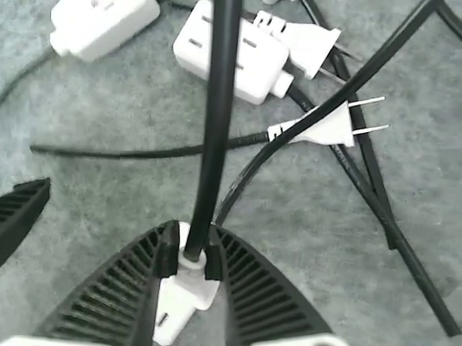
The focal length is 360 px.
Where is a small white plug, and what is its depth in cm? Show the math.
Pixel: (310, 42)
Endpoints: (257, 14), (327, 56)
Apparent size = √((327 - 257)² + (56 - 14)²) = 82 px
True size ≈ 3.8 cm
Depth = focal length × true size / apparent size = 360 × 3.8 / 82 = 16.7 cm
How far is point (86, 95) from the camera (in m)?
0.194
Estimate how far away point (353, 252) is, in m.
0.169
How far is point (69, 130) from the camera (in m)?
0.194
